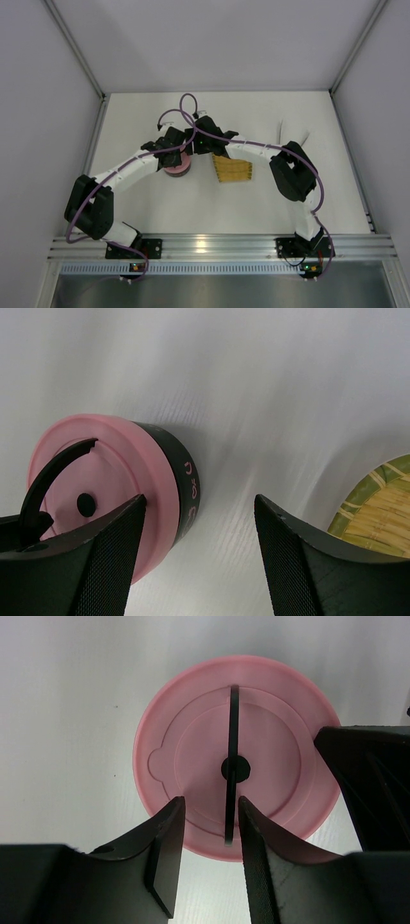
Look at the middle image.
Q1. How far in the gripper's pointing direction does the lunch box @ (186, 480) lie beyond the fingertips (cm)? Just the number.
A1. 2.9

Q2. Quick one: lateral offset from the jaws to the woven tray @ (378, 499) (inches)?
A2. right by 4.3

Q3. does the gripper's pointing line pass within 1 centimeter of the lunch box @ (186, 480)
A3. no

